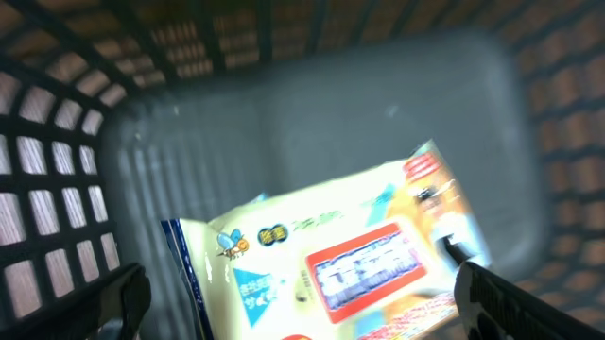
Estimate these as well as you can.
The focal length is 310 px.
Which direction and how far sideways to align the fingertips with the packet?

It's 16 mm right.

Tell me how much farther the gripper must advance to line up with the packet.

I'd say 88 mm.

